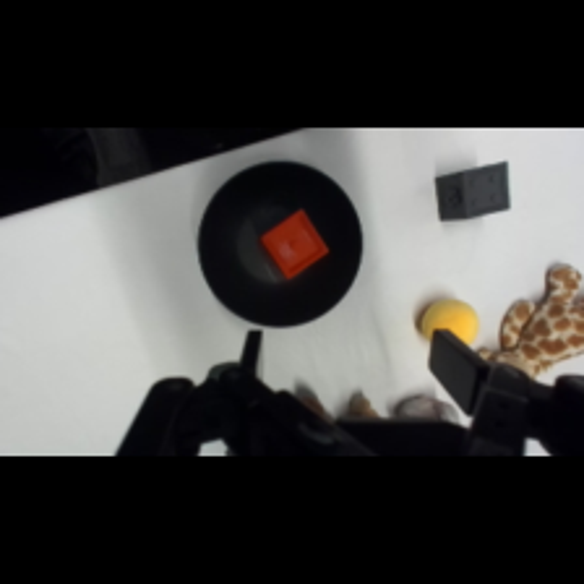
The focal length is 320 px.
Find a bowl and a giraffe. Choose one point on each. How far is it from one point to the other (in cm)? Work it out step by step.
Bowl: pixel (238, 204), depth ≈ 36.5 cm
Giraffe: pixel (548, 319), depth ≈ 42.4 cm
Gap in the image plane ≈ 42.9 cm
Depth gap = 42.4 - 36.5 = 5.9 cm
Straight-line distance = sqrt(gap in the image plane^2 + depth gap^2) = sqrt(42.9^2 + 5.9^2) = 43.3 cm
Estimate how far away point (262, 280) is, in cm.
40.1
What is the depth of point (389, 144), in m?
0.392
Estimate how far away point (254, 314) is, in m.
0.357
